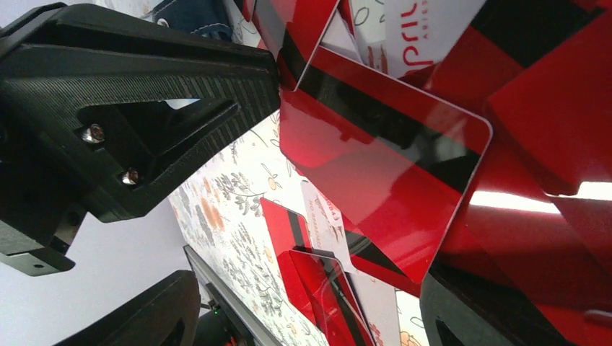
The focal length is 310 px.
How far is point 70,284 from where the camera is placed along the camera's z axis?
0.62 m

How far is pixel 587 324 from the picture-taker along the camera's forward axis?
0.206 feet

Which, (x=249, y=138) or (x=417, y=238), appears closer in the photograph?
(x=417, y=238)

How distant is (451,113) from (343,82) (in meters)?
0.04

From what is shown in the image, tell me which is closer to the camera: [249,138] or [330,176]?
[330,176]

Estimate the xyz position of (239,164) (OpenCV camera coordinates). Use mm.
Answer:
(-47, -8, 214)

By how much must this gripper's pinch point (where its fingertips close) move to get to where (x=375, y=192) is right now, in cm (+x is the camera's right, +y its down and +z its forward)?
(2.0, -2.8, 0.3)

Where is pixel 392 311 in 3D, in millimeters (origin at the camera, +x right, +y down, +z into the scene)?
(34, 55, 124)

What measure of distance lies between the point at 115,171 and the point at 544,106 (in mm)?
124

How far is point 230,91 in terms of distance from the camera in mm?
106

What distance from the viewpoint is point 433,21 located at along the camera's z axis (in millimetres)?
69

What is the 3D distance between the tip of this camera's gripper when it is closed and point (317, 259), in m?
0.06

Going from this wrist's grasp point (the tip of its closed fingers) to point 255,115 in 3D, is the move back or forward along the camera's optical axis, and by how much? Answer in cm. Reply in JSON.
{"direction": "forward", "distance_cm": 1.9}

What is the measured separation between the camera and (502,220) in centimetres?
6.9

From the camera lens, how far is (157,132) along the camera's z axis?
138mm

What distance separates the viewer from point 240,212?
25.4 cm

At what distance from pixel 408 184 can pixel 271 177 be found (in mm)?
104

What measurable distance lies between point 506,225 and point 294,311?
0.19 metres

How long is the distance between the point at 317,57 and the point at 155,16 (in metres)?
0.10

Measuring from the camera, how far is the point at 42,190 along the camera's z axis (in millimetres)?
101

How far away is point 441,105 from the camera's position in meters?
0.07

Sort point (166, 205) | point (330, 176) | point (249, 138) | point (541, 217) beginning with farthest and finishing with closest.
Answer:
1. point (166, 205)
2. point (249, 138)
3. point (330, 176)
4. point (541, 217)

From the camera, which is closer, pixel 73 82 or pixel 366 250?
pixel 73 82

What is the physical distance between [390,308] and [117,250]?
0.71 metres

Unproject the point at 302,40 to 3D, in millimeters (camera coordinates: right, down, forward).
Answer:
(-2, -46, 106)

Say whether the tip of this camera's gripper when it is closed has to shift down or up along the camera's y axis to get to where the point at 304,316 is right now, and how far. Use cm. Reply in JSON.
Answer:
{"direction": "down", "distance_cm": 6.3}

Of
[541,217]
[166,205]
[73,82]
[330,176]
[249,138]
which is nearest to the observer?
[541,217]
